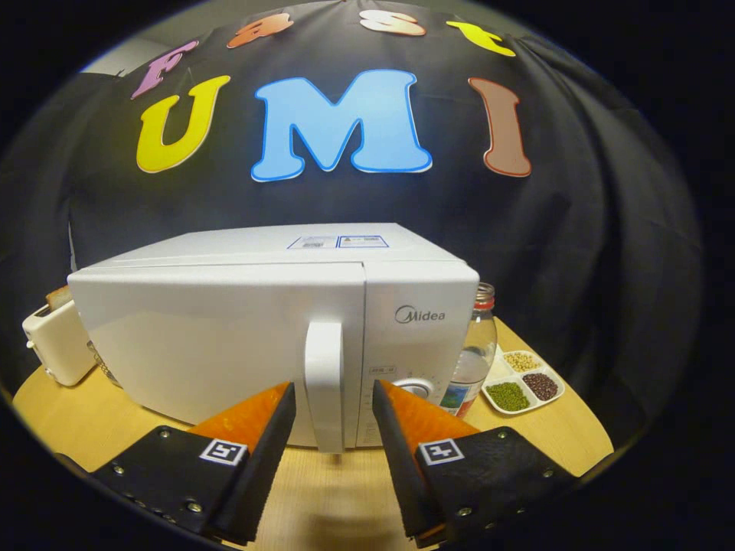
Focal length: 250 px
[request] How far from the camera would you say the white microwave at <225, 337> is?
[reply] 13.3 cm.
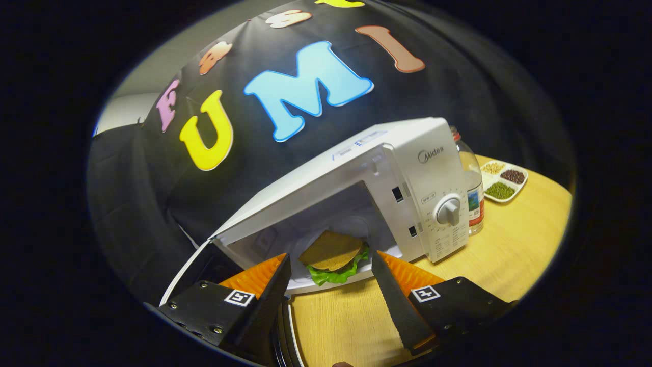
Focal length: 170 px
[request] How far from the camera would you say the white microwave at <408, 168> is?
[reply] 13.6 cm.
